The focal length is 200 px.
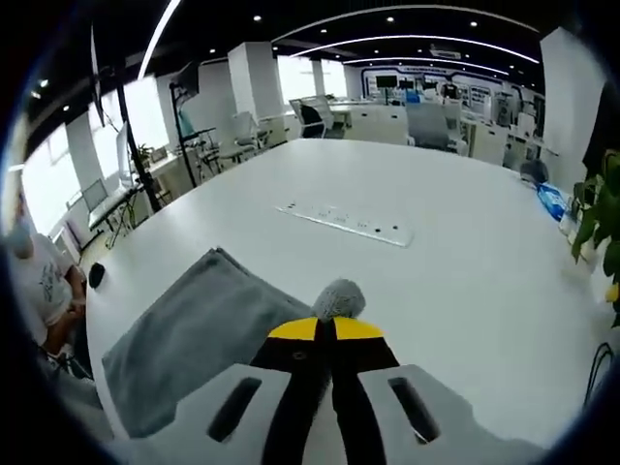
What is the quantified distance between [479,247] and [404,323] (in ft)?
0.664

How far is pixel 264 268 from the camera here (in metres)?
0.306

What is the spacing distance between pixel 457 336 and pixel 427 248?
0.155m

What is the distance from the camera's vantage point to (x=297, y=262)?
31.2cm

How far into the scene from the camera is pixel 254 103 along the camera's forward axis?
11.474 feet

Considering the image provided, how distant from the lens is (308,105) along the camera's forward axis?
90.69 inches

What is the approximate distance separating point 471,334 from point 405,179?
0.419m

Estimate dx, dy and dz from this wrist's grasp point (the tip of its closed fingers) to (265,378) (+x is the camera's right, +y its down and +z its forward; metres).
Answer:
(-0.030, -0.004, -0.075)

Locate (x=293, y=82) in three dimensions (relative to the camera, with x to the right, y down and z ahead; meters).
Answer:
(-0.745, -3.847, 4.517)

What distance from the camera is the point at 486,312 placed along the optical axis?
0.182 metres

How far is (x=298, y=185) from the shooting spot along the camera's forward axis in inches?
21.25

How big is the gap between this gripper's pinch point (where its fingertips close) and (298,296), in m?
0.142

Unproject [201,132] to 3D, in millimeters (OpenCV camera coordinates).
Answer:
(-1078, -840, 1476)

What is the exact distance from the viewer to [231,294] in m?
0.268

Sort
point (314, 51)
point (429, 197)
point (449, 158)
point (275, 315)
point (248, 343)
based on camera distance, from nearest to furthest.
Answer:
point (248, 343)
point (275, 315)
point (429, 197)
point (449, 158)
point (314, 51)

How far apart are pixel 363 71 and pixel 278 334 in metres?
7.938

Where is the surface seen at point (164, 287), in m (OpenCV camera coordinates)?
(-0.290, 0.115, 0.285)

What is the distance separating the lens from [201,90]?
329.1 cm

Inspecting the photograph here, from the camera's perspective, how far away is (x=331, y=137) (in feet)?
7.536

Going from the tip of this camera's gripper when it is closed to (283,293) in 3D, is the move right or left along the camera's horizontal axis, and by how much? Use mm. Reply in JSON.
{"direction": "left", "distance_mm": 62}

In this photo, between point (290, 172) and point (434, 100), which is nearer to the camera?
point (290, 172)

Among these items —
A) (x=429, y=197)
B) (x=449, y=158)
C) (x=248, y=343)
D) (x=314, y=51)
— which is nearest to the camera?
(x=248, y=343)

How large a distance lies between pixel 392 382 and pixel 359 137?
2866 mm

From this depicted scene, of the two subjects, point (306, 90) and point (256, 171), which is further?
point (306, 90)

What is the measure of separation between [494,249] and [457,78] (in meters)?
6.838

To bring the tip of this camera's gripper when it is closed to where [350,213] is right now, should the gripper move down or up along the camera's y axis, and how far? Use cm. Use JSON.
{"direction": "up", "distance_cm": 7.9}

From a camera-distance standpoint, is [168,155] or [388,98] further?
[388,98]
